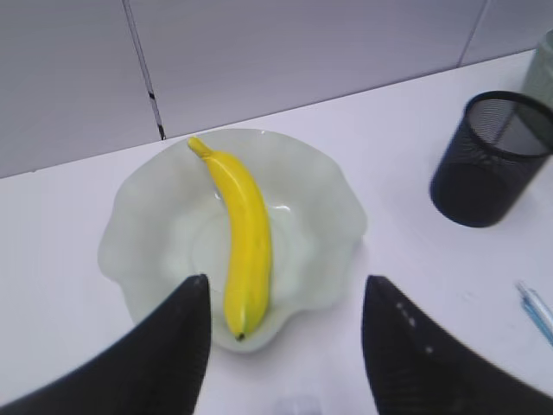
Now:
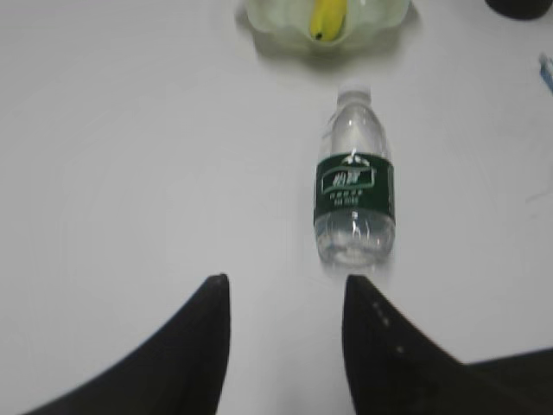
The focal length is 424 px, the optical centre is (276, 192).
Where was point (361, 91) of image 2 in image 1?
out of view
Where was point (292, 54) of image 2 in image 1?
hidden
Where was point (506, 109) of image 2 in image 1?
hidden
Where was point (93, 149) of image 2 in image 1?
out of view
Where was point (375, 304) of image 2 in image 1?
on the gripper
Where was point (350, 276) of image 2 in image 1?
on the gripper
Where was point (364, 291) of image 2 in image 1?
on the gripper
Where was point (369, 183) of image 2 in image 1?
out of view
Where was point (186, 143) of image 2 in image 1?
out of view
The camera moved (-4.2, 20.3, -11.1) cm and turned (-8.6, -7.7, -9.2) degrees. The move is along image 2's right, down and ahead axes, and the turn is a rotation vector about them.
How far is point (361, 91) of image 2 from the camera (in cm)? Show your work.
Same point in image 1: out of view, so can't triangulate
Depth: about 39.9 cm
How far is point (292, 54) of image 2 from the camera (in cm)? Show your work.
Same point in image 1: hidden, so can't triangulate
Depth: about 47.8 cm
